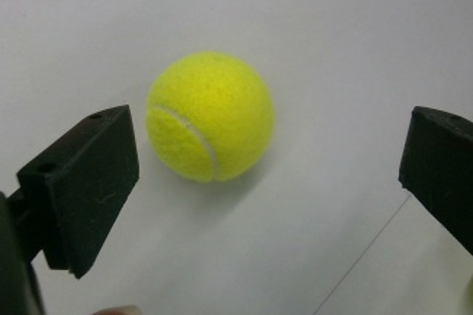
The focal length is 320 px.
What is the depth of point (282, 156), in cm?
20.0
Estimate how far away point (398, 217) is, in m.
0.199
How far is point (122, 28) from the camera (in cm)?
21.3
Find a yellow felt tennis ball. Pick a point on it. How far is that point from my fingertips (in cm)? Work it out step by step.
Where the fingertips would meet: pixel (263, 136), depth: about 10.8 cm
Yellow felt tennis ball: pixel (209, 119), depth: about 13.6 cm
Forward = object depth - fingertip depth = 13.6 - 10.8 = 2.8 cm
Right of the fingertips: about -2.2 cm
Down from the fingertips: about -0.8 cm
Total distance = sqrt(forward^2 + right^2 + down^2) = sqrt(2.8^2 + (-2.2)^2 + (-0.8)^2) = 3.6 cm
